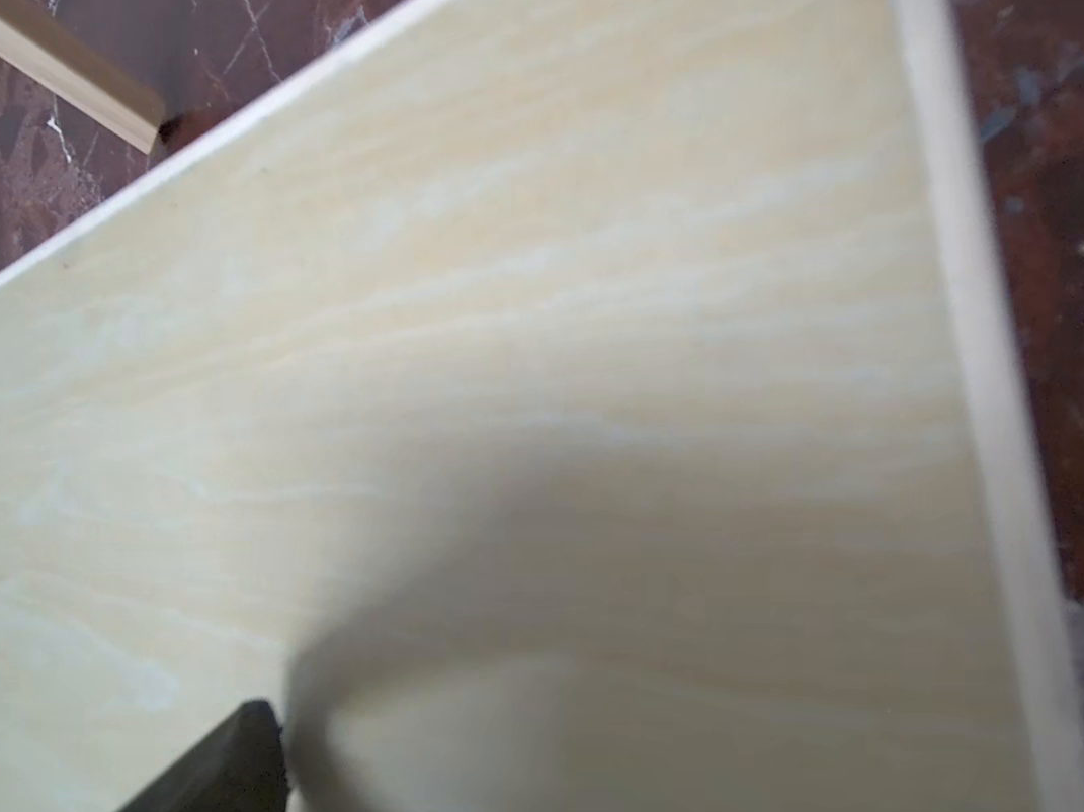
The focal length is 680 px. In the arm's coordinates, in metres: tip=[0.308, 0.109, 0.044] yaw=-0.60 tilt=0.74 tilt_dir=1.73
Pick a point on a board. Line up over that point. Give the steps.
Board: at (522, 222)
Spot straight below the gripper: (725, 650)
Offset right in the picture ≈ 0.003 m
Offset up in the picture ≈ 0.061 m
Picture right, in the arm's axes = (cos(yaw), sin(yaw)) = (cos(-0.60), sin(-0.60)) = (0.825, -0.565)
Picture up, in the arm's axes = (-sin(yaw), cos(yaw)) = (0.565, 0.825)
Move = offset right × picture right + offset up × picture up = 0.003 × (0.825, -0.565) + 0.061 × (0.565, 0.825) = (0.037, 0.049) m
Target = tip + move = (0.308, 0.109) + (0.037, 0.049) = (0.345, 0.158) m
Distance to move = √(0.037² + 0.049²) = 0.061 m
Lined up already (within 0.02 m)? 0.061 ≥ 0.02, so no
